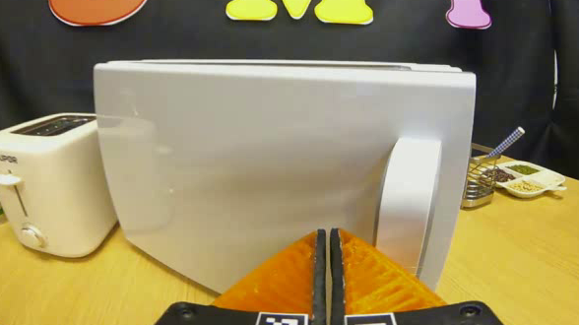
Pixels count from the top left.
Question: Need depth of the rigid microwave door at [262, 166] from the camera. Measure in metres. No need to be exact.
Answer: 0.18

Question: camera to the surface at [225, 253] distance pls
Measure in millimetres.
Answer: 233

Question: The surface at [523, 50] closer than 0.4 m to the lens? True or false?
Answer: false

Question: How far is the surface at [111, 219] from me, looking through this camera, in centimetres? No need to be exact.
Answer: 36

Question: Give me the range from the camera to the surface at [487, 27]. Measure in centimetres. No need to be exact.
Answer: 66

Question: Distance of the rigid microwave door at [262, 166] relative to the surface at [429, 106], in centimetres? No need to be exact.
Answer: 10

